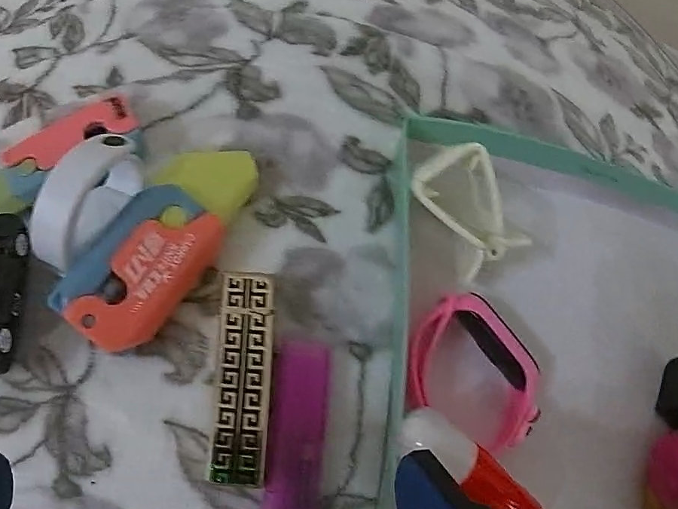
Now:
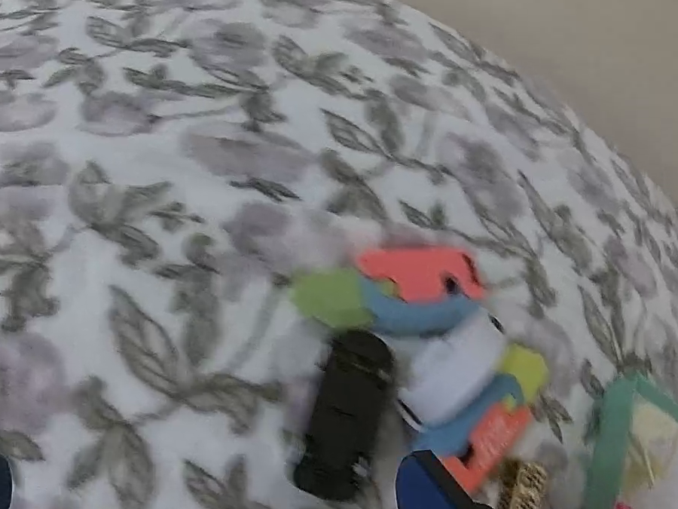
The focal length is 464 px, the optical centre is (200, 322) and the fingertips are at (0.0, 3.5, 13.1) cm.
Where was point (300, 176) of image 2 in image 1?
out of view
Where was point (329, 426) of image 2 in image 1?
out of view
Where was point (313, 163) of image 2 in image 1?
out of view
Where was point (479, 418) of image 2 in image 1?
[120, 243]
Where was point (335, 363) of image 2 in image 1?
out of view
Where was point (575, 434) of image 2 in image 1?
[351, 226]
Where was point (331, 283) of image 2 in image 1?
out of view
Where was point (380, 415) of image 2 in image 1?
[25, 283]
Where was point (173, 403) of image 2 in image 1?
out of view
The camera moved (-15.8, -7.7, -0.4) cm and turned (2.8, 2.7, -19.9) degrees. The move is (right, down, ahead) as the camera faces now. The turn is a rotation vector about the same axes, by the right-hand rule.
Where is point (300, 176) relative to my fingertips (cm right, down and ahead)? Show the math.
Same point in image 1: out of view, so can't triangulate
Estimated depth ≈ 24.9 cm
Right of the camera ≈ 5.6 cm
Down from the camera ≈ -8.3 cm
Offset = (right, down, depth) − fingertips = (5.6, -8.3, 24.9) − (0.0, 3.5, 13.1) = (5.6, -11.8, 11.8) cm
Between the fingers? no
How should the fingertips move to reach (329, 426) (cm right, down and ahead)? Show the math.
Same point in image 1: out of view, so can't triangulate
Estimated depth ≈ 18.3 cm
Right of the camera ≈ 5.3 cm
Down from the camera ≈ 4.3 cm
Offset = (right, down, depth) − fingertips = (5.3, 4.3, 18.3) − (0.0, 3.5, 13.1) = (5.3, 0.8, 5.2) cm
Between the fingers? no
